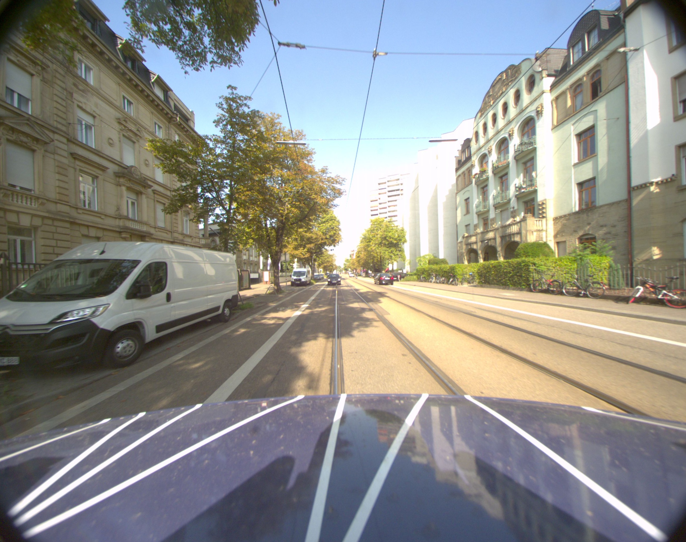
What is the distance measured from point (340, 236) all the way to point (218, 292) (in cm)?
3752

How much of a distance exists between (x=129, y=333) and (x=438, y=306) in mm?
10602

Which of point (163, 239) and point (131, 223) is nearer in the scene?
point (131, 223)

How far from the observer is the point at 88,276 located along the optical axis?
15.1ft

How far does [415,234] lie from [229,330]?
194ft

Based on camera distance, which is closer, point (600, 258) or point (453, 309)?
point (453, 309)

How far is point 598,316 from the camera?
26.3ft

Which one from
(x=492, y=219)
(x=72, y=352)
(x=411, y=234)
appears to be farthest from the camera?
(x=411, y=234)

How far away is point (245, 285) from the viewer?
23.7 metres

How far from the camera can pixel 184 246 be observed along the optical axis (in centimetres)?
2341

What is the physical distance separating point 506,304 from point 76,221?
76.1 feet

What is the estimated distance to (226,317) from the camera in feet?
27.5

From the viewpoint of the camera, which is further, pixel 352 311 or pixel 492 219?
pixel 492 219

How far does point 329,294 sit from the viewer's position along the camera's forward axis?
18387 mm

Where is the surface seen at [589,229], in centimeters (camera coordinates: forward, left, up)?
(1616, -1646, 296)

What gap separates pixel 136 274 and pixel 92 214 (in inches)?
577

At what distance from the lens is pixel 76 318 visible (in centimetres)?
387

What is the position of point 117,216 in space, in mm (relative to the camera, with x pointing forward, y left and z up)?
(16401, 15445, 3880)

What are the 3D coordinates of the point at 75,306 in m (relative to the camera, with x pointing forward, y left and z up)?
(4.05, 4.51, -0.55)

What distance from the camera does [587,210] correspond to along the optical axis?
16.3m

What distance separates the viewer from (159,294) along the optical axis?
5326 mm

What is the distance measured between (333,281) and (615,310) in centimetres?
2331

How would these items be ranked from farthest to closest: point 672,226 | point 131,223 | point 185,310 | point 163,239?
point 163,239, point 131,223, point 672,226, point 185,310
